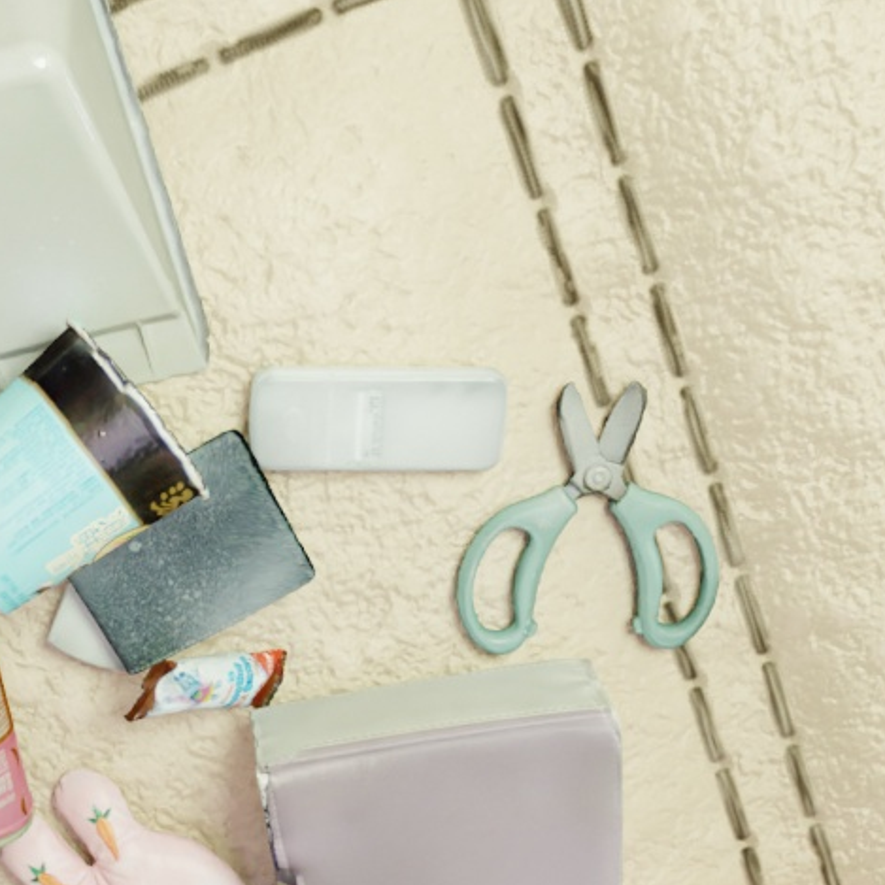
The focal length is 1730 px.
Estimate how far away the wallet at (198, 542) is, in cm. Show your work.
Edge pixels: (50, 642), (283, 510)
True size ≈ 14.3 cm
Size in the image = √((283 - 50)² + (642 - 510)²) = 268 px
Depth = focal length · true size / size in the image = 1730 · 14.3 / 268 = 92.3 cm
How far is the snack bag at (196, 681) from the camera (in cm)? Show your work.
Edge pixels: (141, 691), (283, 676)
True size ≈ 7.9 cm
Size in the image = √((283 - 141)² + (691 - 676)²) = 143 px
Depth = focal length · true size / size in the image = 1730 · 7.9 / 143 = 95.6 cm
